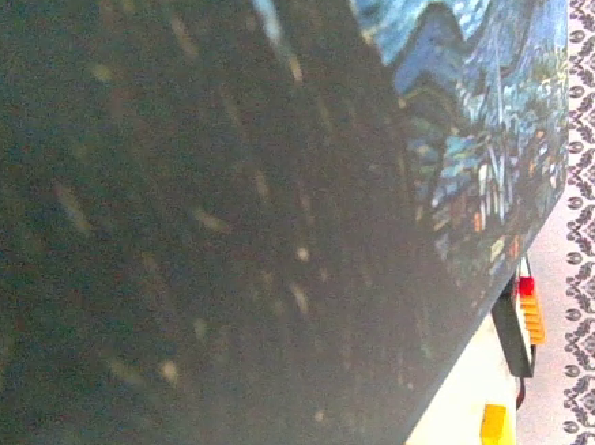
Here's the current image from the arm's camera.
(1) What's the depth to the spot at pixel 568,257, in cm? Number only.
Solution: 56.7
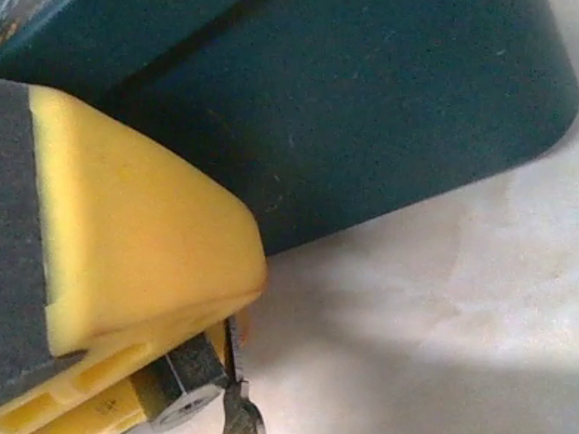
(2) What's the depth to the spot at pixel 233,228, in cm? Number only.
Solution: 8.9
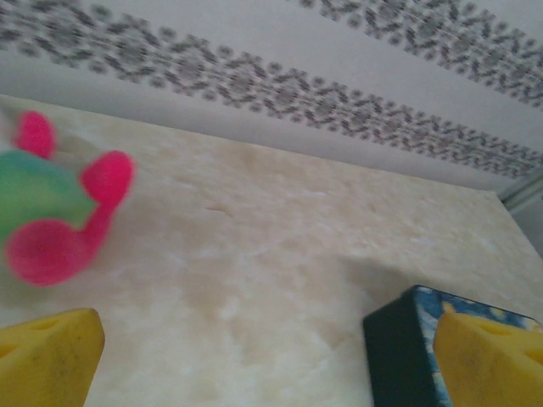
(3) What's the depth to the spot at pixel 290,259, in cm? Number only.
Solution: 35.1
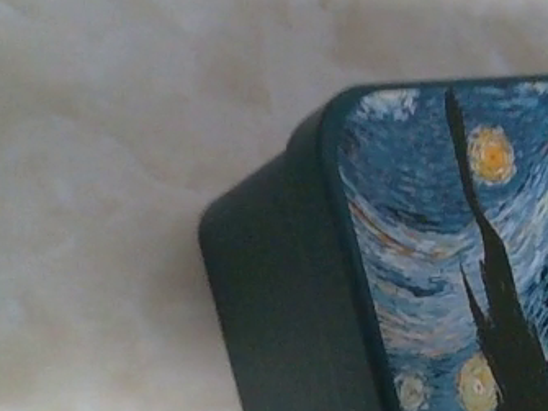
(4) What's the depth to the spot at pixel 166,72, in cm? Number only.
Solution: 18.8
